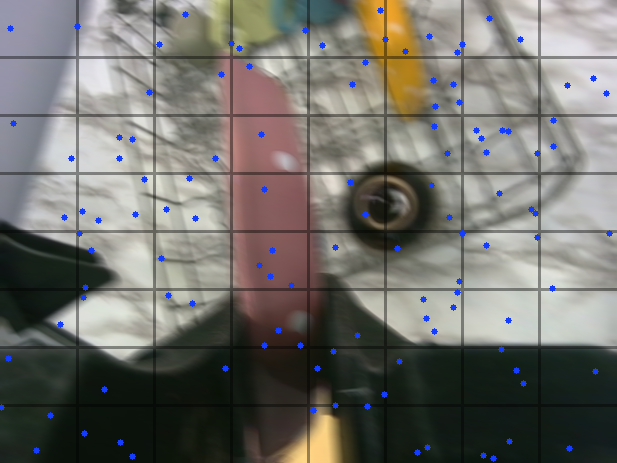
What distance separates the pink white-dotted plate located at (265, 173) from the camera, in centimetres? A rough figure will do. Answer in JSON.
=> {"answer_cm": 11}
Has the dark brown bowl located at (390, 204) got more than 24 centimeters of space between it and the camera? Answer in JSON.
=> {"answer": true}
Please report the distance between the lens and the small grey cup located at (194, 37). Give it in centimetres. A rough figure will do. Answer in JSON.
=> {"answer_cm": 49}
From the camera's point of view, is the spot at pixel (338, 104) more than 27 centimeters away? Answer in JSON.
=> {"answer": true}
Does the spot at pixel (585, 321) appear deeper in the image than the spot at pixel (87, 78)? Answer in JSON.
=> {"answer": false}
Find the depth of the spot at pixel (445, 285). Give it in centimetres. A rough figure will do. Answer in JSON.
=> {"answer_cm": 42}
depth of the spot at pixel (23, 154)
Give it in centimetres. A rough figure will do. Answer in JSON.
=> {"answer_cm": 66}
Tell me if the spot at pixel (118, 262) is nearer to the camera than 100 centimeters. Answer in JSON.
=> {"answer": true}
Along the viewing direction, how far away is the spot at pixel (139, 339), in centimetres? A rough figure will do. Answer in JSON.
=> {"answer_cm": 55}
